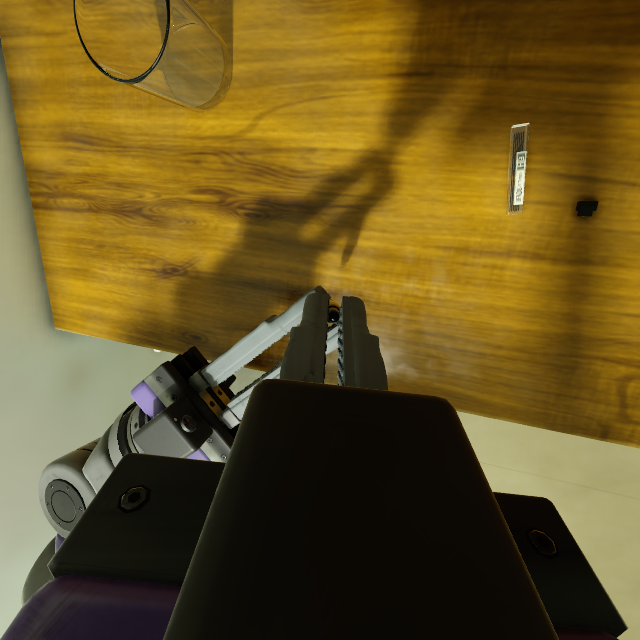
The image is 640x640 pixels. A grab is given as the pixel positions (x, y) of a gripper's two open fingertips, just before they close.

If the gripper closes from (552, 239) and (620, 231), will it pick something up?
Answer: No

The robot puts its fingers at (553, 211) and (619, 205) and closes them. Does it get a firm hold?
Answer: Yes

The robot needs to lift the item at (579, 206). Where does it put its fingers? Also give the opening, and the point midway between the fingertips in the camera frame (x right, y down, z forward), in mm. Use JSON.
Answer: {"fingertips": [[559, 208], [611, 209]], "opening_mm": 36, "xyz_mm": [214, -89, 263]}

